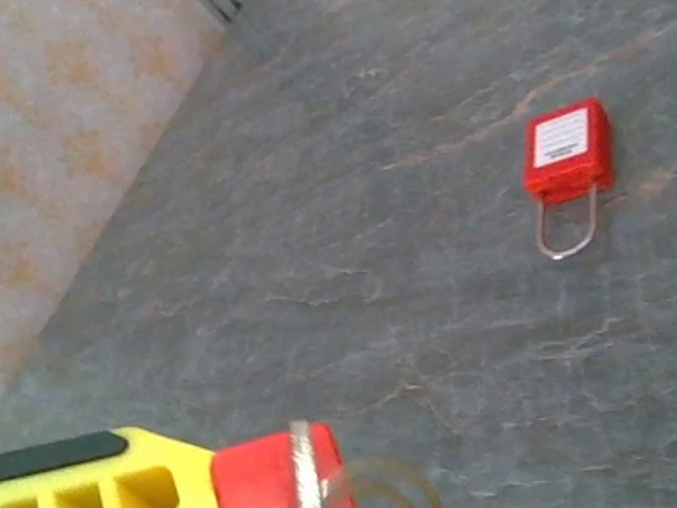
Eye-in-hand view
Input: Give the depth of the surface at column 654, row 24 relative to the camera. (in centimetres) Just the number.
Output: 37.7
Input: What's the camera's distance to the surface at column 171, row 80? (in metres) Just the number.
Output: 0.844
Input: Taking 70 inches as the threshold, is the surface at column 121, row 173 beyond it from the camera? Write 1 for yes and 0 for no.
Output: 0
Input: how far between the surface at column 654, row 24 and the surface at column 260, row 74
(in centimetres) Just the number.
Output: 38.9
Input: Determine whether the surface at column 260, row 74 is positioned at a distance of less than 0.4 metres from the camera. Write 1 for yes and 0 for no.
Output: 0
